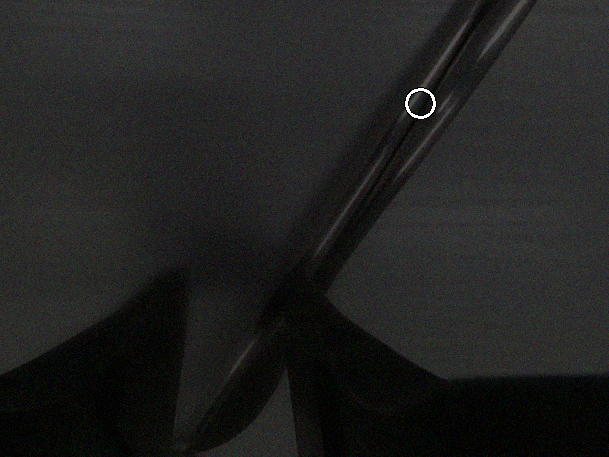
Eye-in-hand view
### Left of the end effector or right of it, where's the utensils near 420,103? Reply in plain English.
The utensils near 420,103? right.

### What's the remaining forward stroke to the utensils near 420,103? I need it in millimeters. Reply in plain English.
I'd say 28 mm.

